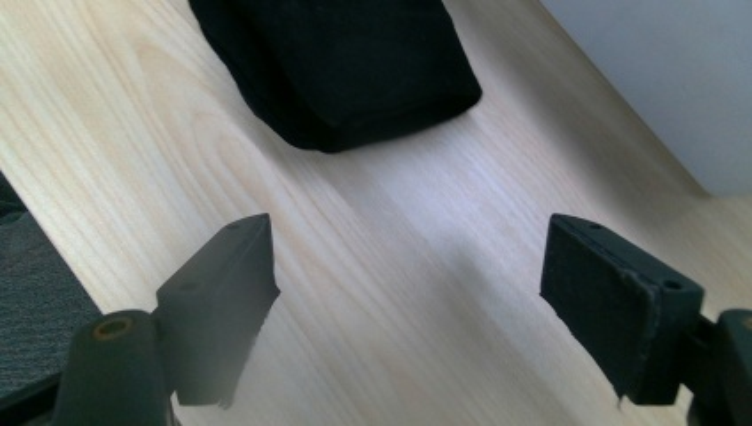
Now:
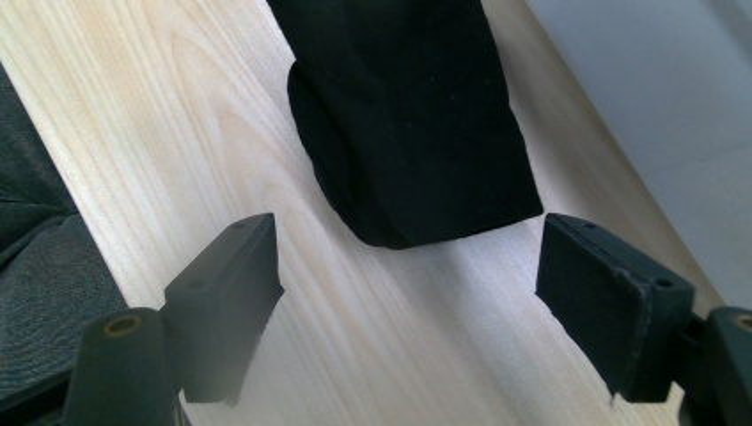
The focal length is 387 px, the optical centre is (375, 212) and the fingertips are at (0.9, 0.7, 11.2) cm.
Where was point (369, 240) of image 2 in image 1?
[299, 144]
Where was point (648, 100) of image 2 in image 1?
out of view
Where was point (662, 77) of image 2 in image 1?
out of view
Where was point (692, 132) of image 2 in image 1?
out of view
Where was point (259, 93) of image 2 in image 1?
[178, 22]
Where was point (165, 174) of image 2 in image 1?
[87, 118]
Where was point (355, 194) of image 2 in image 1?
[278, 96]
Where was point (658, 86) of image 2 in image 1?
out of view
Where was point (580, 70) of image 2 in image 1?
out of view
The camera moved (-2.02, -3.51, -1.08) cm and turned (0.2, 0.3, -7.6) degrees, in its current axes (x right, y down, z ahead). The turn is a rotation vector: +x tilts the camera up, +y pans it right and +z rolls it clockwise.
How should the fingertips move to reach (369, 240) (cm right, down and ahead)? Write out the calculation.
Same point in image 1: (299, 144)
Lens distortion: small
Corrected for the turn = (299, 144) rotated by (-0.2, -0.3, 7.6) degrees = (307, 136)
Disparity in y = 136 - 240 = -104 px
Pixels from centre = 136 - 212 = -76 px
Depth = (focal length * move down - pixels from centre * move ahead) / disparity = (387 * (-3.51) - (-76) * (-1.08)) / (-104) = (-1358.37 - 82.08) / (-104) = -1440.45 / (-104) = 13.9 cm
Right of the camera = (x - centre x) * depth / focal length = (369 - 375) * 13.9 / 387 = -0.2 cm
Down from the camera = (y - centre y) * depth / focal length = (240 - 212) * 13.9 / 387 = 1.0 cm
From the fingertips = (right, down, depth) - fingertips = (-0.2, 1.0, 13.9) - (0.9, 0.7, 11.2) = (-1.1, 0.3, 2.7) cm
Between the fingers? no
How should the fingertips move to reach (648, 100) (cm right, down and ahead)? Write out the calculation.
Same point in image 1: out of view, so can't triangulate
Depth by eye: about 13.2 cm
Right of the camera = (x - centre x) * depth / focal length = (648 - 375) * 13.2 / 387 = 9.3 cm
Down from the camera = (y - centre y) * depth / focal length = (100 - 212) * 13.2 / 387 = -3.8 cm
From the fingertips = (right, down, depth) - fingertips = (9.3, -3.8, 13.2) - (0.9, 0.7, 11.2) = (8.4, -4.5, 2.0) cm
Between the fingers? no
